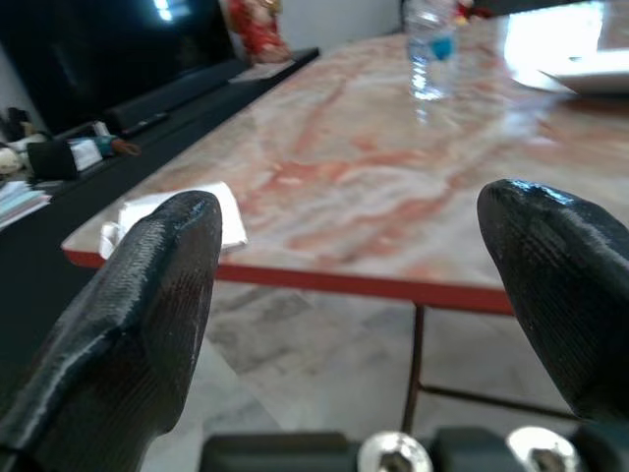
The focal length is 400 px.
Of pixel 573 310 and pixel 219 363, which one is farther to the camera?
pixel 219 363

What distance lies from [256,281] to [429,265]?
114 millimetres

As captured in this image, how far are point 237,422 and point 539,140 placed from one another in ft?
2.876

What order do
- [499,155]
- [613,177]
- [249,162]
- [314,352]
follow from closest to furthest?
1. [613,177]
2. [499,155]
3. [249,162]
4. [314,352]

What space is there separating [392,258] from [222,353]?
969 mm

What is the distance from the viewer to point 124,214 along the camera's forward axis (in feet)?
1.026

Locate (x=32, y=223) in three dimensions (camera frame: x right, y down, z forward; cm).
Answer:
(-61.8, -0.8, 88.5)

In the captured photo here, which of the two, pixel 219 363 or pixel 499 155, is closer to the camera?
pixel 499 155

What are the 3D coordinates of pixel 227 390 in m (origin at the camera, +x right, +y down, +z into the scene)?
(-0.213, 0.411, 1.004)

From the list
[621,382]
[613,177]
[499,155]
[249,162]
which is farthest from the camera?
[249,162]

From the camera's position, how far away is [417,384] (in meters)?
0.751

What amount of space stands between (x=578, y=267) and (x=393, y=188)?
25.1cm

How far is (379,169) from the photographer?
34.2cm

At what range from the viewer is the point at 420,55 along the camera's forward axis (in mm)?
444

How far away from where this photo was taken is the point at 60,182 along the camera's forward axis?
3.192ft

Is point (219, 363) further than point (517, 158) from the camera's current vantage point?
Yes

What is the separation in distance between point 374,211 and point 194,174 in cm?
22.8

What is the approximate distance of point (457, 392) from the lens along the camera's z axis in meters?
0.830

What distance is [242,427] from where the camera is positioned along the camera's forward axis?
0.915 metres

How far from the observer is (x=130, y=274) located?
2.38 inches

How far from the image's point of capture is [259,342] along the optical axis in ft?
3.640

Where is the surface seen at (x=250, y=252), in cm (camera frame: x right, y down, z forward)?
(-4.3, 1.7, 27.9)

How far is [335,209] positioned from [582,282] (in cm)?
24.1
